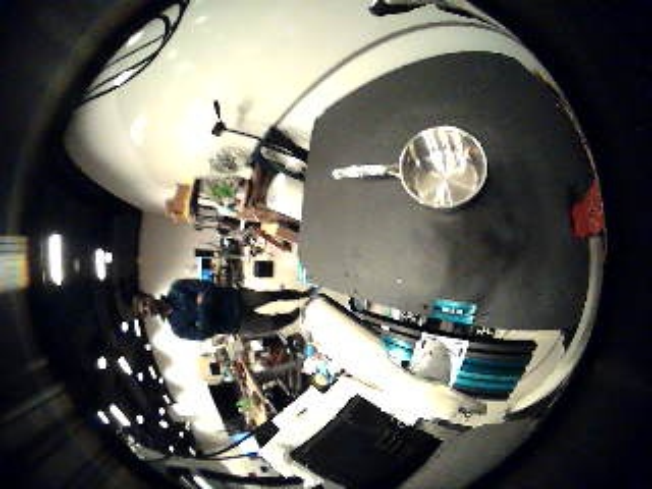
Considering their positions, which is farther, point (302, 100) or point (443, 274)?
point (302, 100)

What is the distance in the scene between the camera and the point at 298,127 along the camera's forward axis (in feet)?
2.981

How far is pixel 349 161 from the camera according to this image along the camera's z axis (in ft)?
1.777

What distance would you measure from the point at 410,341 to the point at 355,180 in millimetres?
546

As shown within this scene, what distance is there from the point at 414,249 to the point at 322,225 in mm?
347

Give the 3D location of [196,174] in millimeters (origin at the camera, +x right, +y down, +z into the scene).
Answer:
(-1560, -827, 1483)

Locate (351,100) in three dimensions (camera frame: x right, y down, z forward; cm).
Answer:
(12.8, -66.9, 57.7)

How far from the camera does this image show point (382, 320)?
0.468m

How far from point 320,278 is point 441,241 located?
1.326ft

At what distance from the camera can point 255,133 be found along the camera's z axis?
950mm

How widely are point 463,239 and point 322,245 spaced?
44.0 cm

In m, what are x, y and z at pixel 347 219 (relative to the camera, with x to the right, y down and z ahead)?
(0.076, -0.075, 0.515)

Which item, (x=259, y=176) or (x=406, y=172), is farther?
(x=259, y=176)

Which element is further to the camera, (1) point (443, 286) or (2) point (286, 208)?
(2) point (286, 208)

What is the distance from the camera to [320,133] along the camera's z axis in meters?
0.712

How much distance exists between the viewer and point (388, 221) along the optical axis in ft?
1.337

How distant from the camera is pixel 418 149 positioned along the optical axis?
0.295 metres

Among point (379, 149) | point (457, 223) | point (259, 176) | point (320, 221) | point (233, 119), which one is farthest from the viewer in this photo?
point (259, 176)

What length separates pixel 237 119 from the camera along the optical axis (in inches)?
31.15

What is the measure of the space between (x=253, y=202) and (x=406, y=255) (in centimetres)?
126.0

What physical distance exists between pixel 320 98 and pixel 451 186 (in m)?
0.824

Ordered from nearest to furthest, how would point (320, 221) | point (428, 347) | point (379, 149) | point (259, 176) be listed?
point (428, 347) < point (379, 149) < point (320, 221) < point (259, 176)

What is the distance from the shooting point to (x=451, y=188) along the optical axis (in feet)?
0.937
